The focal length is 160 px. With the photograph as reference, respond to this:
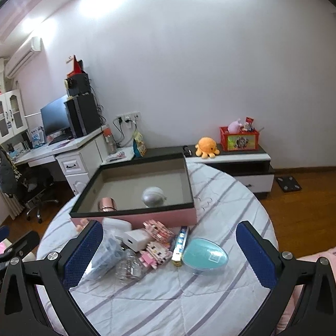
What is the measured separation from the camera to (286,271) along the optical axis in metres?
0.046

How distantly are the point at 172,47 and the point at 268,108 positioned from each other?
1.044 metres

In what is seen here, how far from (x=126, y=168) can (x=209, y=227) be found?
32.7 cm

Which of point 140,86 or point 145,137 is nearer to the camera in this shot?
point 140,86

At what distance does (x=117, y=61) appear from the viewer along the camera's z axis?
121.4 centimetres

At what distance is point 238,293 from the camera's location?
160 mm

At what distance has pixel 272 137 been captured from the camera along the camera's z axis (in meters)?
1.369

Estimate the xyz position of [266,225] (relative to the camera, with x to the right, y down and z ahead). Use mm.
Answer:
(198, 113, 260)

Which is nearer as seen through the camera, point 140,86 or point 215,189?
point 215,189

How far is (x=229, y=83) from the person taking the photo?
1207mm

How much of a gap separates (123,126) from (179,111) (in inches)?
22.52

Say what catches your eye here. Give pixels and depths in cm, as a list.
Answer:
- teal egg (205, 254): 20.7 cm

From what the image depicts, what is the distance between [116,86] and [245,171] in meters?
1.395

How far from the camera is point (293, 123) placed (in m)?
1.244

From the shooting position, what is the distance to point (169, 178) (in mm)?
469

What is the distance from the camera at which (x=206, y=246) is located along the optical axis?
21.8 cm

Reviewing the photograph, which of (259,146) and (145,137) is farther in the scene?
(145,137)

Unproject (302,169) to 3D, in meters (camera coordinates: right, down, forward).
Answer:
(1.650, -0.013, 1.436)
